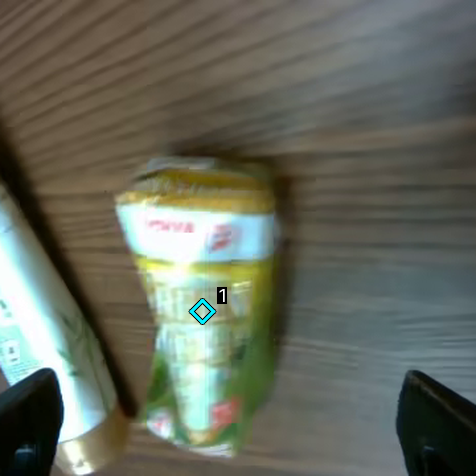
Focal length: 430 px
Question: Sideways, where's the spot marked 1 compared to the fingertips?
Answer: left 0.9 cm

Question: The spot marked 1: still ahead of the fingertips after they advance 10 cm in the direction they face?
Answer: no

